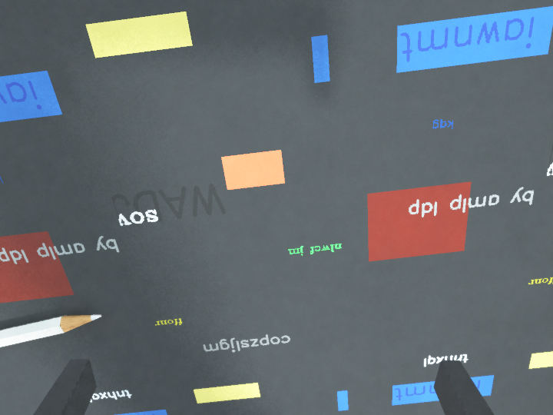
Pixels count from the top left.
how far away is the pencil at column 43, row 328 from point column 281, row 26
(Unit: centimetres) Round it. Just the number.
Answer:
22
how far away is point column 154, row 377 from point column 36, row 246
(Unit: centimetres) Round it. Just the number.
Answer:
12
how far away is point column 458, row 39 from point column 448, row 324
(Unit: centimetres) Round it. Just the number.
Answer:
17
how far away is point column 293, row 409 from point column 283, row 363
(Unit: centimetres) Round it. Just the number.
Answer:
5
